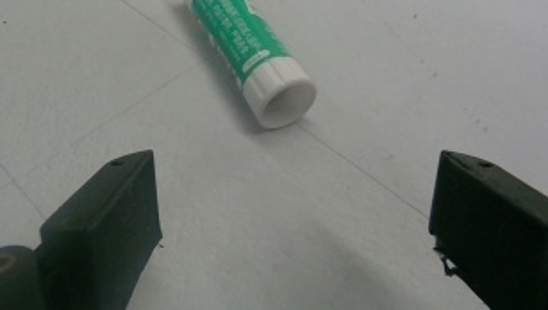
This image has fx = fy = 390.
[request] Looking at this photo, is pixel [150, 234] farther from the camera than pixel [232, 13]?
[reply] no
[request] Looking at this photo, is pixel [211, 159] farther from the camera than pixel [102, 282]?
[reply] yes
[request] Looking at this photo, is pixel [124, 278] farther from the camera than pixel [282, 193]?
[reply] no
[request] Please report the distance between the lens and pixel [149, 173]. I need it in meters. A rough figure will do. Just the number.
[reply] 0.09
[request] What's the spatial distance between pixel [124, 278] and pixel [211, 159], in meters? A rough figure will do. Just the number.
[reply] 0.08
